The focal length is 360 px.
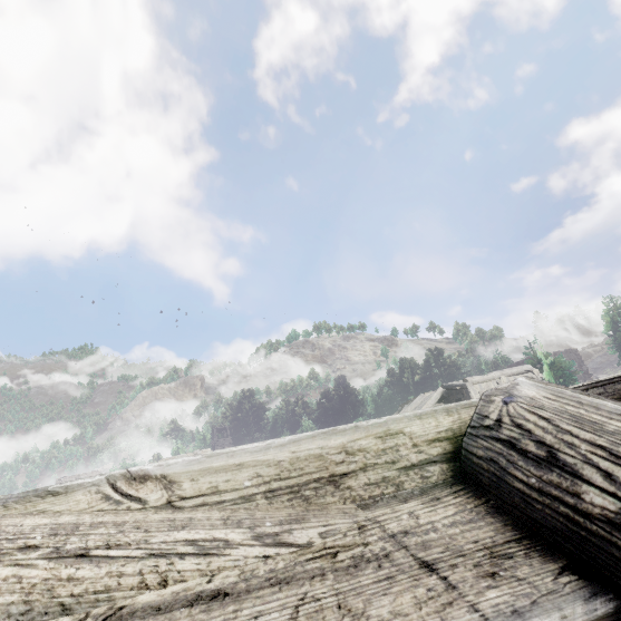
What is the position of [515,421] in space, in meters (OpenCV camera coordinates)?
(0.66, 0.37, 1.19)

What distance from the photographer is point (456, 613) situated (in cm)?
82

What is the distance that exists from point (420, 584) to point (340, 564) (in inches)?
8.4

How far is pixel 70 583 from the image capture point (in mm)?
925

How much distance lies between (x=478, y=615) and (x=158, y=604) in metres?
0.80

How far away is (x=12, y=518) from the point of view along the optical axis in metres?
1.03

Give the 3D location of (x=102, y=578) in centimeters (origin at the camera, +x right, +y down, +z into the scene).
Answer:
(-58, 75, 94)

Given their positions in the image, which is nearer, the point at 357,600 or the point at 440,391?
the point at 357,600

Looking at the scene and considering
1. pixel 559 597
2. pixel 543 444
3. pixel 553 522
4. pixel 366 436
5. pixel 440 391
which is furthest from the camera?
pixel 440 391

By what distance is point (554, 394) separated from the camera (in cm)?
122

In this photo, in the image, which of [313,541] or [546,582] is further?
[313,541]

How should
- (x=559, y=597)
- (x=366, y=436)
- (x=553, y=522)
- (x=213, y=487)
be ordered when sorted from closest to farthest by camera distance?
(x=559, y=597) < (x=553, y=522) < (x=213, y=487) < (x=366, y=436)

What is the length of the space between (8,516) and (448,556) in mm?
1323

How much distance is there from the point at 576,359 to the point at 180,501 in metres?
49.0

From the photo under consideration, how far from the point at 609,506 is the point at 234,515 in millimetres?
1008

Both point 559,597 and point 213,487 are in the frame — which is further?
point 213,487

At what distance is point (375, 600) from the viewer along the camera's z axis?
0.87 m

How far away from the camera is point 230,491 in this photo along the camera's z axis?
1.19 meters

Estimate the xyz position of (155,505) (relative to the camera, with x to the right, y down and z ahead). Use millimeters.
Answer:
(-515, 653, 1133)

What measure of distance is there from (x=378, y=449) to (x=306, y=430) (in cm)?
7644

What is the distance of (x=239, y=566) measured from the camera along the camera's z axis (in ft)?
3.31

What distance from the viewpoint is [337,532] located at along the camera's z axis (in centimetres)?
111

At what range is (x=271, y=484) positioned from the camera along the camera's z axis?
1.22m
